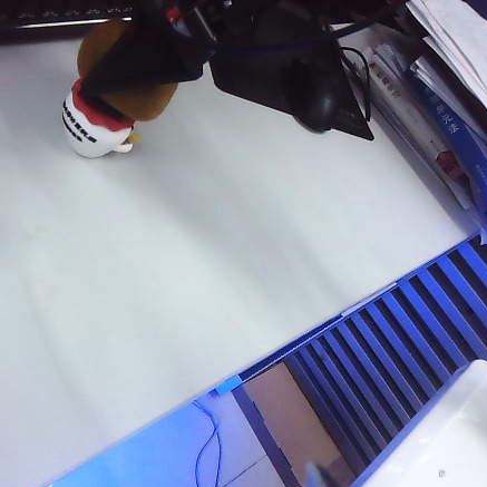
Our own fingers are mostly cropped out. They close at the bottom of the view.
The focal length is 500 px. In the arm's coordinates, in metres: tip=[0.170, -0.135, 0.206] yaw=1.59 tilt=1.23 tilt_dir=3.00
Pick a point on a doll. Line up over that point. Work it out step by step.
Doll: at (89, 124)
Spot straight below the gripper: below the picture
Gap right in the picture ~ -0.010 m
Gap up in the picture ~ 0.284 m
Picture right, in the arm's axes = (cos(yaw), sin(yaw)) = (cos(1.59), sin(1.59)) = (-0.019, 1.000)
Picture up, in the arm's axes = (-sin(yaw), cos(yaw)) = (-1.000, -0.019)
Move = gap right * picture right + gap up * picture up = -0.010 * (-0.019, 1.000) + 0.284 * (-1.000, -0.019) = (-0.284, -0.015) m
Target = tip + move = (0.170, -0.135) + (-0.284, -0.015) = (-0.114, -0.150) m
Length of the move = sqrt((-0.284)**2 + (-0.015)**2) = 0.284 m
Lined up already (within 0.02 m)? 0.284 >= 0.02, so no
